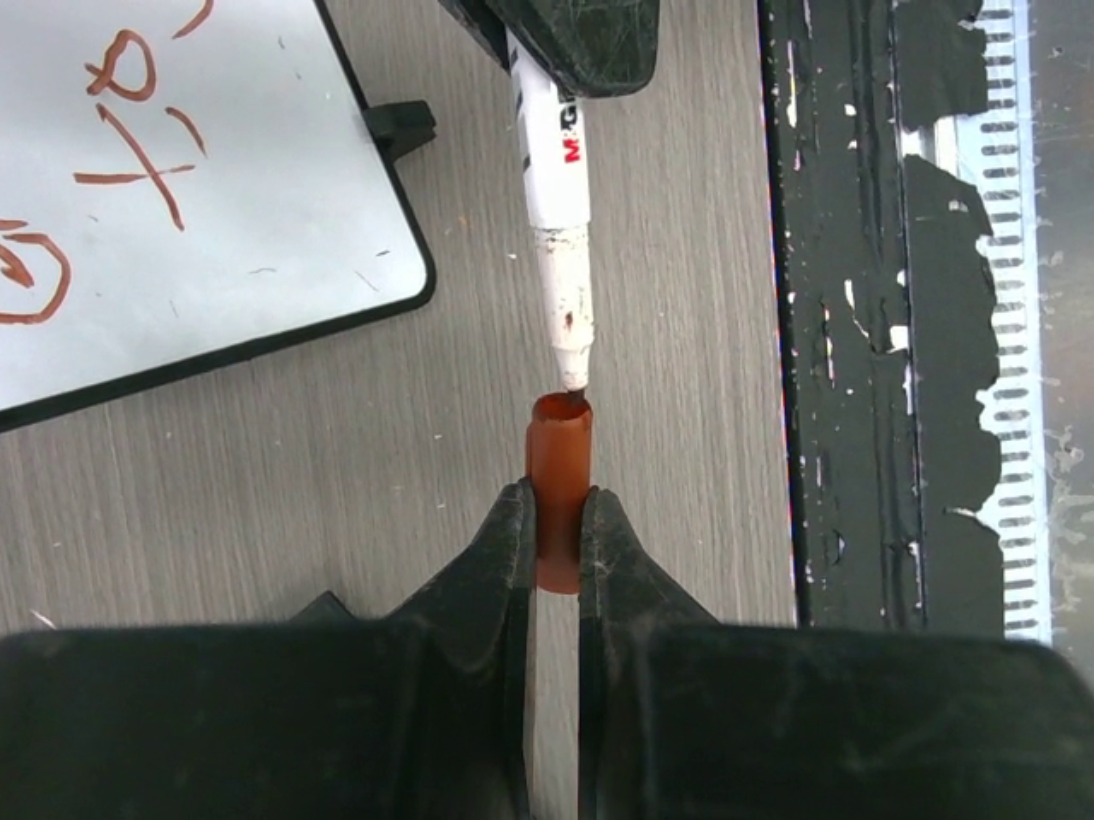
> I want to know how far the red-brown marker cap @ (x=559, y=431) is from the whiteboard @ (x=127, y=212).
Estimated: 19.2 centimeters.
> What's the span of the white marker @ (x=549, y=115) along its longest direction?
around 5.1 centimeters
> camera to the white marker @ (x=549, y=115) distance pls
Depth: 10.5 centimeters.
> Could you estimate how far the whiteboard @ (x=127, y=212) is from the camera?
Roughly 23.9 centimeters from the viewpoint.
